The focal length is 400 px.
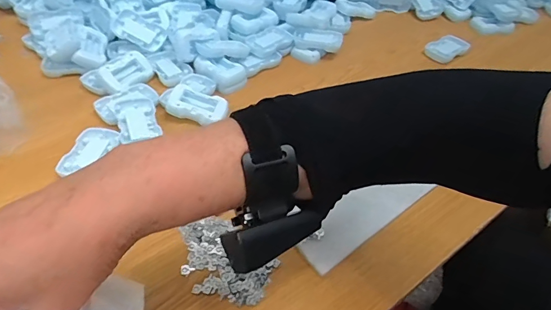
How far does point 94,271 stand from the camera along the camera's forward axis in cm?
22.4

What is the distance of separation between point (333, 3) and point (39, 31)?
22.34 inches

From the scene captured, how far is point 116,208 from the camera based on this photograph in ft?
0.728

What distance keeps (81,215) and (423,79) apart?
0.257 m

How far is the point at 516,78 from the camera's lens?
28.5 cm

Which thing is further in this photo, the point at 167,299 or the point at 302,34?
the point at 302,34

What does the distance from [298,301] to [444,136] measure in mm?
221

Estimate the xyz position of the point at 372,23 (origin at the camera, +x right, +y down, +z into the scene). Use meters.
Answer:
(0.204, -0.276, 0.843)

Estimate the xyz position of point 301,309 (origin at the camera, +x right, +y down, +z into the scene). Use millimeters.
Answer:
(26, 157, 406)

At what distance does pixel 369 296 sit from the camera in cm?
41.6

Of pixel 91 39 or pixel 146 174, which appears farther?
pixel 91 39

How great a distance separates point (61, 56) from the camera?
65.1 cm

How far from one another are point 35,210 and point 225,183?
10.7cm

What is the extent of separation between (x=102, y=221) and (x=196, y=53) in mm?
508

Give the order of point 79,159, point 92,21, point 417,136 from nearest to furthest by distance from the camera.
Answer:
point 417,136, point 79,159, point 92,21

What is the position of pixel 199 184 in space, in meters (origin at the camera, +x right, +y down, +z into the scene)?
(-0.045, 0.017, 0.235)

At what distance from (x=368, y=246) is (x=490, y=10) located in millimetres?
679

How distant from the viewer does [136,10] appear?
2.456ft

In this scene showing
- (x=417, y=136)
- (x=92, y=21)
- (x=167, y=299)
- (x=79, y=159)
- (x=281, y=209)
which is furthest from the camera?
(x=92, y=21)

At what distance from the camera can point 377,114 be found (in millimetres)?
317

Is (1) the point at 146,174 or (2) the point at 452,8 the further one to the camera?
(2) the point at 452,8

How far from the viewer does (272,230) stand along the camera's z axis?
27.2 centimetres

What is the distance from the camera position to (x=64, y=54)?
2.129 feet
